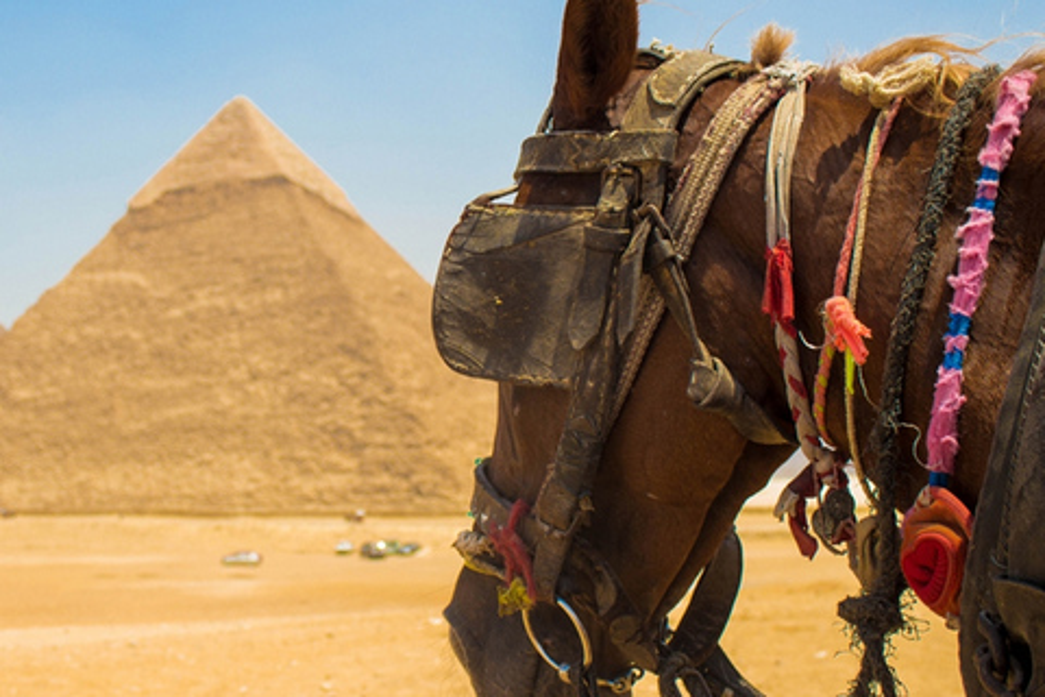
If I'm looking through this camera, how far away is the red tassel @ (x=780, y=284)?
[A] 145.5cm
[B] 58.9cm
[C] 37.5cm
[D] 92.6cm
[A] 145.5cm
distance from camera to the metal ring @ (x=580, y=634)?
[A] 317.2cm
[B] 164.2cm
[B] 164.2cm
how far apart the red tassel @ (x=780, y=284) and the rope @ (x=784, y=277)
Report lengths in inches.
0.5in
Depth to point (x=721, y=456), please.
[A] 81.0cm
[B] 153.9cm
[B] 153.9cm
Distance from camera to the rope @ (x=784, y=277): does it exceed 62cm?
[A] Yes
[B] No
[A] Yes
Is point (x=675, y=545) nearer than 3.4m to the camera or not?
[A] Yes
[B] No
[A] Yes
